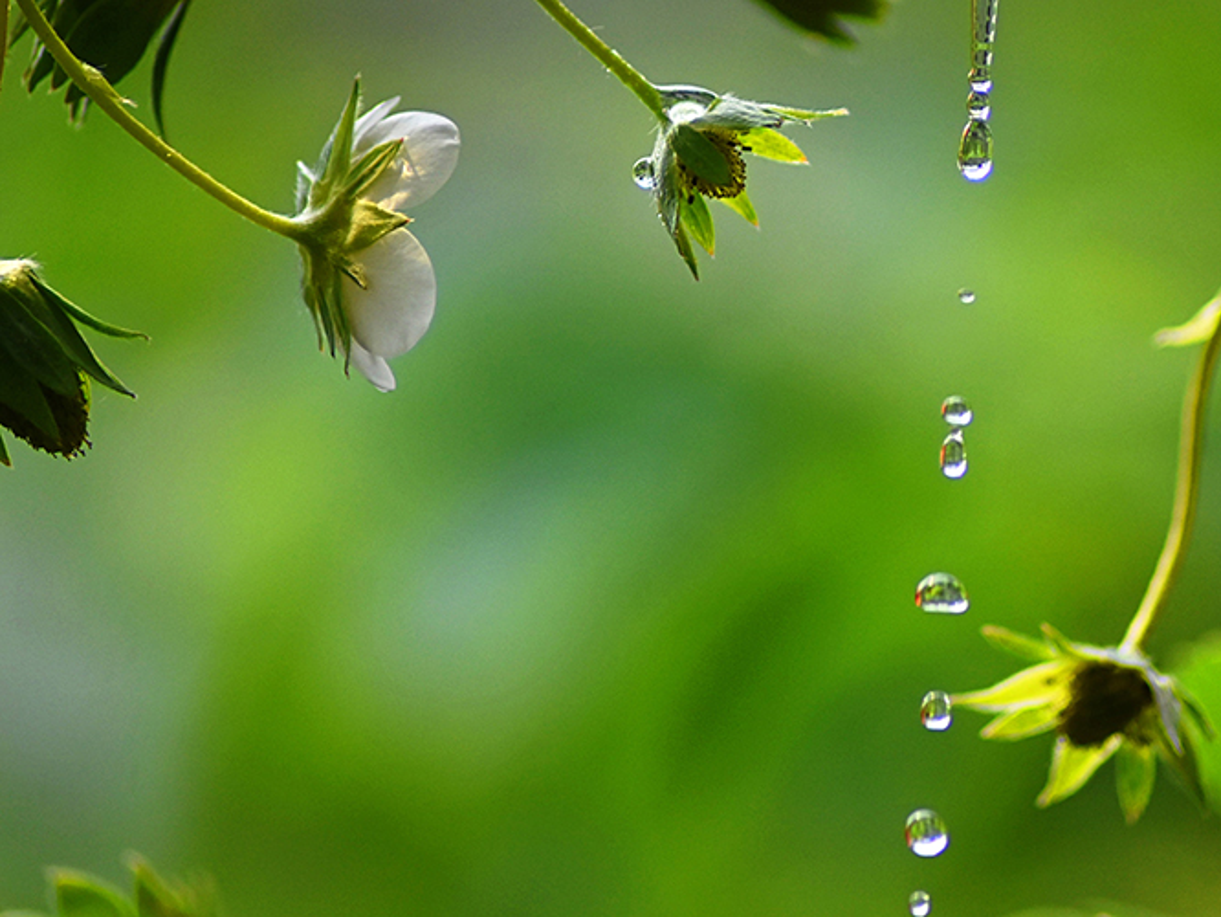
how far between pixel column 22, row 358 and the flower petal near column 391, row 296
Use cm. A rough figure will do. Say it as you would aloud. three centimetres
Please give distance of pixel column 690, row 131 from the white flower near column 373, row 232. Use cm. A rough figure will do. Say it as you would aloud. three centimetres
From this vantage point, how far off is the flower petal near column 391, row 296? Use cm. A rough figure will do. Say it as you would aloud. seventeen centimetres
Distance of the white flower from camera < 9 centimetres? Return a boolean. false
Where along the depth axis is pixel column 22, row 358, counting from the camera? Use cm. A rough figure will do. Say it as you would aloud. sixteen centimetres
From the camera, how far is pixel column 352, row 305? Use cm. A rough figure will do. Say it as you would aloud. seventeen centimetres
